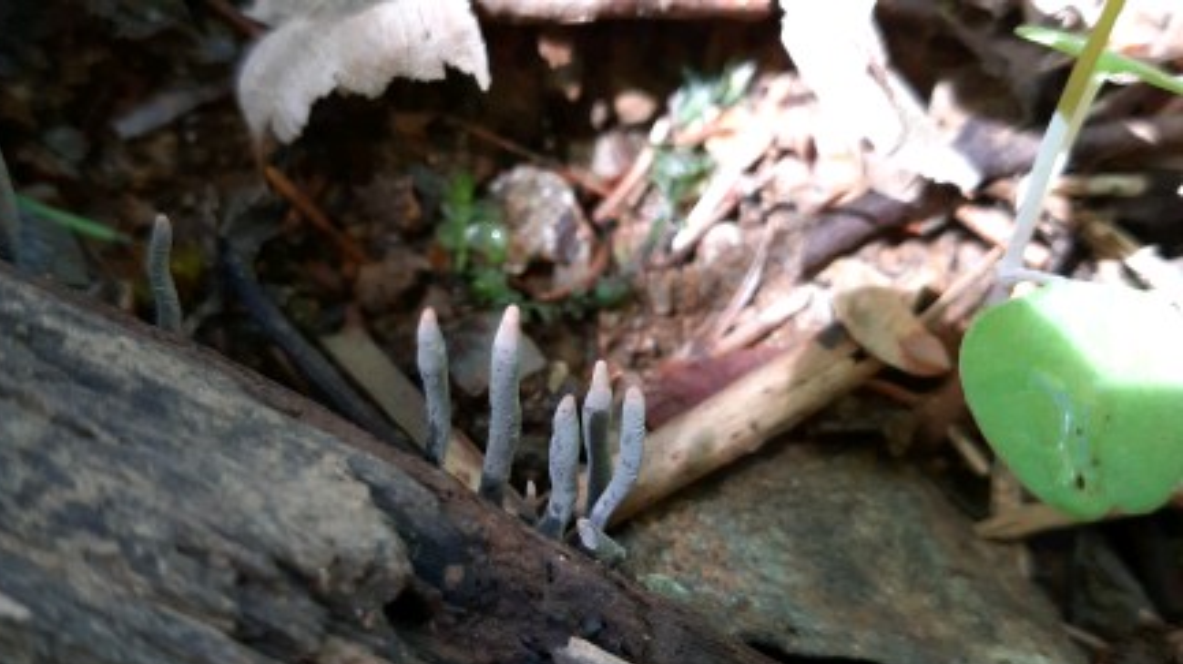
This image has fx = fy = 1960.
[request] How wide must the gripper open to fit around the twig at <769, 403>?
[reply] 0.011 meters
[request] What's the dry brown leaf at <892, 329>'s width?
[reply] 0.011 meters
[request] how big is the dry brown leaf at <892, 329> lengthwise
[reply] 0.023 meters
